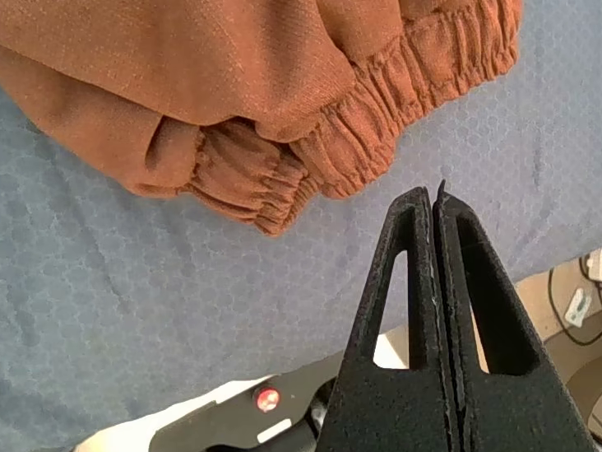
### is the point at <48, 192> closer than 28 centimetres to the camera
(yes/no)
yes

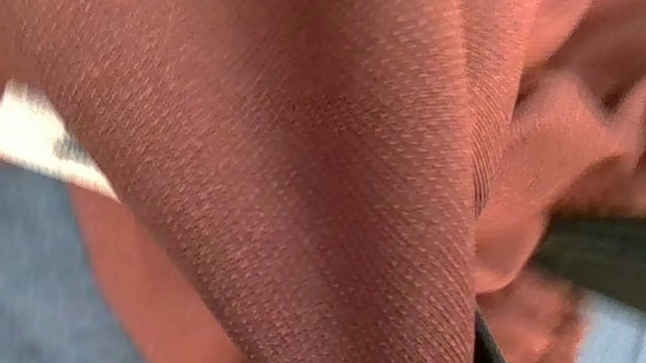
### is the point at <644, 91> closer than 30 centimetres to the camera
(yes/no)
yes

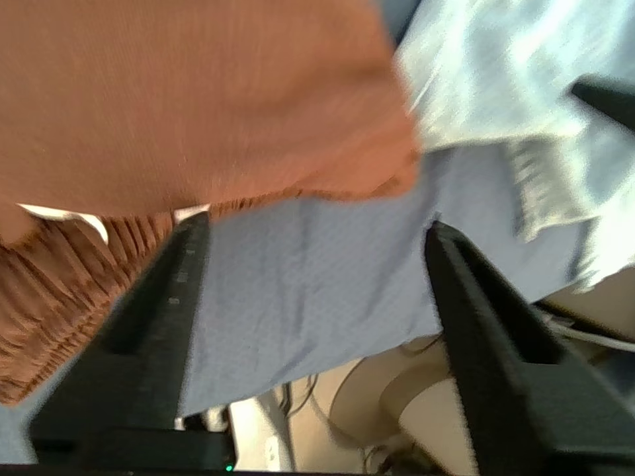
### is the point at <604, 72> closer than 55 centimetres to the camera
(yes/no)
yes

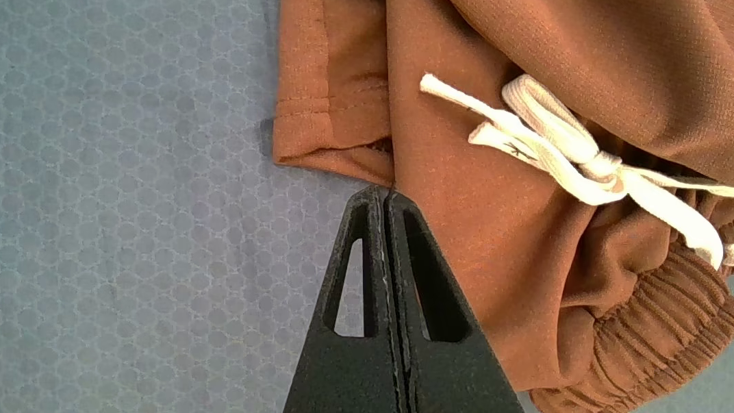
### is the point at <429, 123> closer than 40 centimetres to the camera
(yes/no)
yes

